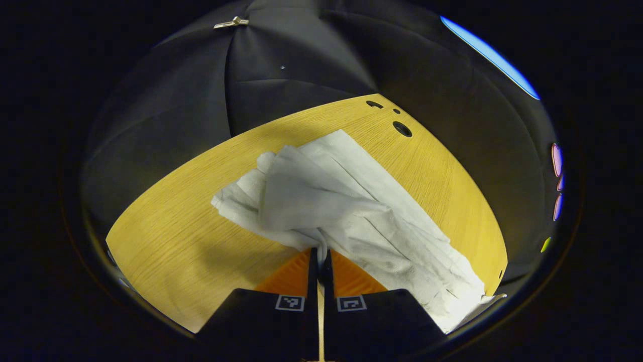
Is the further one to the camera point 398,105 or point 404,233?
point 398,105

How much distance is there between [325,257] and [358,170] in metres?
0.13

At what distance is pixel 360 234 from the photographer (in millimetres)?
154

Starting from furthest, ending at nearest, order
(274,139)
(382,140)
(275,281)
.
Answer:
(382,140), (274,139), (275,281)

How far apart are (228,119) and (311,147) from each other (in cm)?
43.7

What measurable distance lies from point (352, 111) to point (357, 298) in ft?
1.15

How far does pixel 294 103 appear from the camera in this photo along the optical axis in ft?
1.60

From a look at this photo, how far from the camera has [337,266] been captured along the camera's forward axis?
0.10 m

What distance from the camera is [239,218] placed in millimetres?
132

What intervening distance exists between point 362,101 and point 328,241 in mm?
393

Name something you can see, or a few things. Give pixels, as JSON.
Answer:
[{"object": "wooden table", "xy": [176, 236]}]

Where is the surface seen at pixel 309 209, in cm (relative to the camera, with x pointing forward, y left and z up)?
(15.1, 1.2, -2.8)

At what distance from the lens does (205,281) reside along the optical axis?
0.310 feet

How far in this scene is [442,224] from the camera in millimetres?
206

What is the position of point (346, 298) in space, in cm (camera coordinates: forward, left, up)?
(6.1, -1.3, -6.6)

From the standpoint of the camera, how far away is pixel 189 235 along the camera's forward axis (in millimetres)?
115

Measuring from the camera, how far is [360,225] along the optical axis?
15.9 cm

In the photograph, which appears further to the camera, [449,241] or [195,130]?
[195,130]
